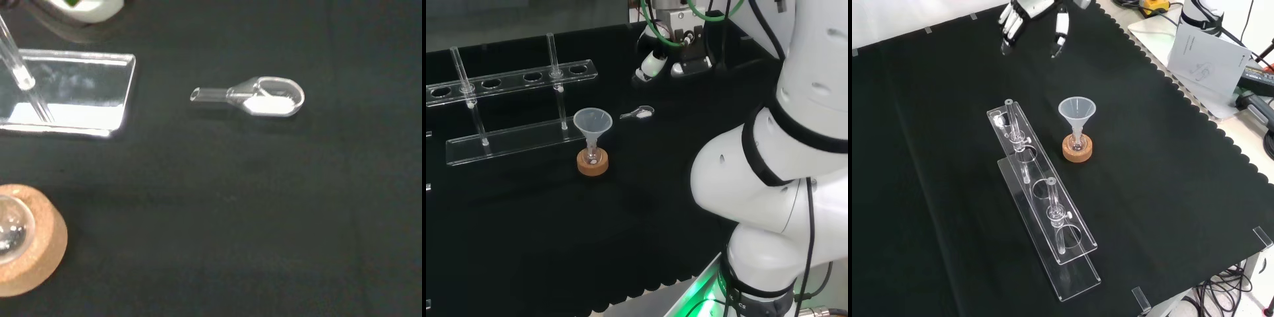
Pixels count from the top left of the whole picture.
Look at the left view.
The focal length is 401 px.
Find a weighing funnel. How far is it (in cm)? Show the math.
Pixel: (257, 99)
Edges: (192, 91), (304, 98)
Size in pixels = √((304 − 192)² + (98 − 91)²) = 112 px
Physical size ≈ 10.8 cm
Distance from the camera = focal length × physical size / size in pixels = 401 × 10.8 / 112 = 38.7 cm
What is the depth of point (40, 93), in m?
0.399
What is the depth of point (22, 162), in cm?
36.0
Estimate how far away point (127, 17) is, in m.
0.465
